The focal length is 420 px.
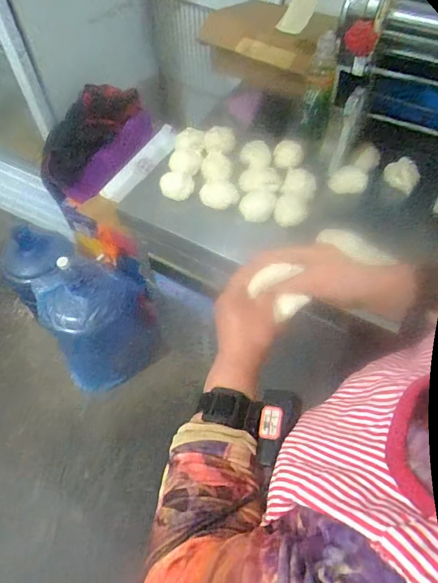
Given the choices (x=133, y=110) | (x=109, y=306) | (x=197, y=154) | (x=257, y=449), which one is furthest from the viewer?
(x=133, y=110)

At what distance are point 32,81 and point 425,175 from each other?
100.6cm

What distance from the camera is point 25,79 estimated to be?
110.8 cm

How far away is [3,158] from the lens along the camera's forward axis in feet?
5.237

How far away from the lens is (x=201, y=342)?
1.172 metres

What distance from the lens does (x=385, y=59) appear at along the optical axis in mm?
696

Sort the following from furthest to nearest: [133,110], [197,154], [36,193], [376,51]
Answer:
[36,193] > [133,110] > [197,154] > [376,51]

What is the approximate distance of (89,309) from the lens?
1.178m

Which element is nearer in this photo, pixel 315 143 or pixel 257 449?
pixel 257 449

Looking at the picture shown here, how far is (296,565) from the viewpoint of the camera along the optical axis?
218 mm

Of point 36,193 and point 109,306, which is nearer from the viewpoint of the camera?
point 109,306

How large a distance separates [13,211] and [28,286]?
0.701 metres

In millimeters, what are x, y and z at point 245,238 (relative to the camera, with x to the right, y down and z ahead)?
(52, -104, 830)

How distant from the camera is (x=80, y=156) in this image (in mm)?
1297

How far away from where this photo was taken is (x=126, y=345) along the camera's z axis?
1.300 metres

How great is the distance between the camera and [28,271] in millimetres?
1368

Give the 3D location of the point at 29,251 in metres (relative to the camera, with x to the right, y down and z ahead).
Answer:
(-0.620, -0.130, 1.371)

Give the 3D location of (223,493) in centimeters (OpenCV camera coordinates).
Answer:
(0.3, 16.8, 35.0)

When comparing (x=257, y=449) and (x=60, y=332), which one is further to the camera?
(x=60, y=332)

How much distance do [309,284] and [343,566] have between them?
0.312 meters

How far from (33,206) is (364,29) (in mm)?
1433

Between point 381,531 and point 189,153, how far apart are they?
2.834 ft

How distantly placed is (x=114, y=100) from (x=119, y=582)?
148.7 centimetres
